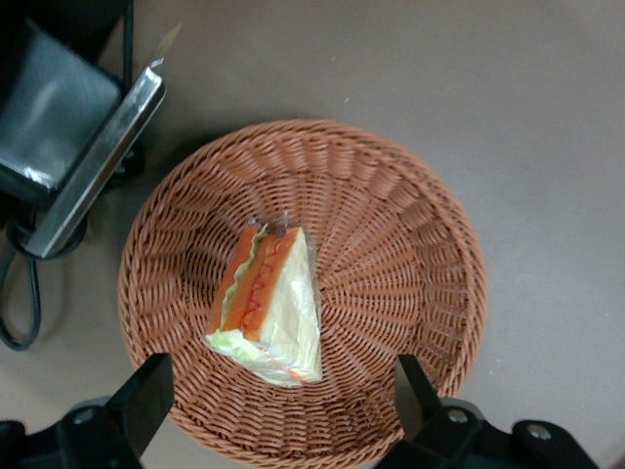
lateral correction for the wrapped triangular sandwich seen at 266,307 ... left
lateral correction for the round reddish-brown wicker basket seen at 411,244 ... right
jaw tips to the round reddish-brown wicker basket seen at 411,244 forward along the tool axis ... 18 centimeters
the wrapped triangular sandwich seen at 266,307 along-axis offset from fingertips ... 7 centimeters
